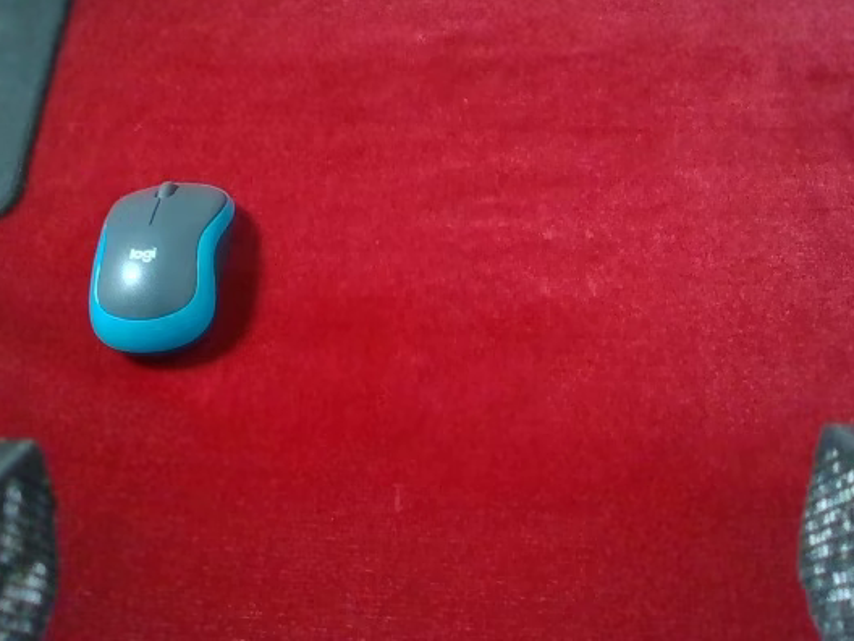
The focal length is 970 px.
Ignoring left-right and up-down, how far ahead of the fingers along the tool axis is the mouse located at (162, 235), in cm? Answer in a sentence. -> The remaining forward travel before the fingers are even with the mouse located at (162, 235) is 29.8 cm.
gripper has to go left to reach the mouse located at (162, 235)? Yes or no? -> Yes.
